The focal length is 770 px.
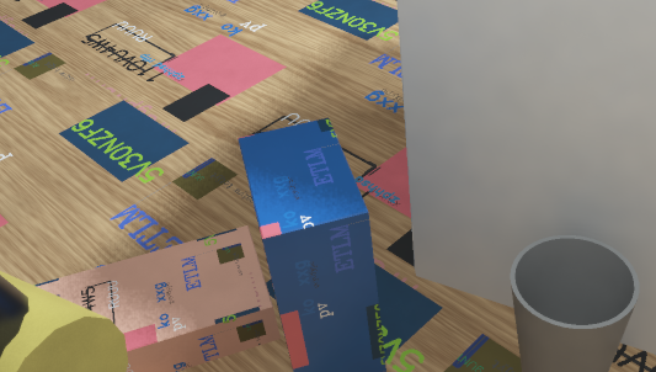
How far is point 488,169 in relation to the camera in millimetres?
502

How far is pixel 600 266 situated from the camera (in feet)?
1.59

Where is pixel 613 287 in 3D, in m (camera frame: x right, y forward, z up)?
(0.183, 0.481, -0.065)

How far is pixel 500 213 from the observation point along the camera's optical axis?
521mm

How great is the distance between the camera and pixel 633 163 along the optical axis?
0.44 meters

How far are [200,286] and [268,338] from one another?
2.50 inches

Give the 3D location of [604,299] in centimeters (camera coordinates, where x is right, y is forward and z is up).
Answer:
(18.1, 49.3, -7.5)

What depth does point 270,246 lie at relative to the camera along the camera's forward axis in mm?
430

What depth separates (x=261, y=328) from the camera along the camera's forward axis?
0.57 m

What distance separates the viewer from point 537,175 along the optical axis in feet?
1.58

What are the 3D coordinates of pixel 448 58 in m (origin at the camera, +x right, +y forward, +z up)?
(0.074, 0.463, 0.078)

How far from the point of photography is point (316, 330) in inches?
18.96

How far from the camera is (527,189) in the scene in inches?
19.46
